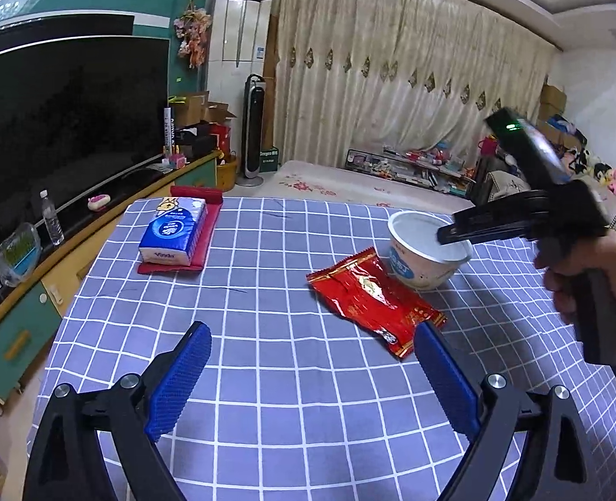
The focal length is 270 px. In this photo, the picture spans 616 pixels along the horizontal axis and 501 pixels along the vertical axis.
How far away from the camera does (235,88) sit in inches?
75.84

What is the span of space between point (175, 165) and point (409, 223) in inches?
62.58

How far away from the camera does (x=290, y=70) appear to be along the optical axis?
220.1 cm

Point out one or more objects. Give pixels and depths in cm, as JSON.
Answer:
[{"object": "red foil snack wrapper", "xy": [373, 300], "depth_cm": 22.5}, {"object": "tissue pack", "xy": [174, 232], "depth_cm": 23.0}]

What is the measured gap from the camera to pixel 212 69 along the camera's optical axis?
177.1cm

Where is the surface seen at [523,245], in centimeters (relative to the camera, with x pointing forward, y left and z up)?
(32.7, -34.4, 0.9)

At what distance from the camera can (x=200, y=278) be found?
0.232 m

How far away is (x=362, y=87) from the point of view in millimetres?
2210

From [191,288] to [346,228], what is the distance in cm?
18.5

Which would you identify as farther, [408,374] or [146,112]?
[146,112]

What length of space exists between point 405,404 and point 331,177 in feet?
6.839

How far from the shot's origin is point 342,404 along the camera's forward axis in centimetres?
15.0

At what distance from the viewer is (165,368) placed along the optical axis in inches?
2.89

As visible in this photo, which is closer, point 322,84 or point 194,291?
point 194,291

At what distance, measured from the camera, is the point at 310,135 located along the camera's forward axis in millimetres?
2544

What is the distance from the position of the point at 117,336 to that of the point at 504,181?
2332mm

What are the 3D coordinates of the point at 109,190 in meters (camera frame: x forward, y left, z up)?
(1.140, 1.079, 0.329)

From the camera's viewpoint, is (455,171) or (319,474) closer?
(319,474)
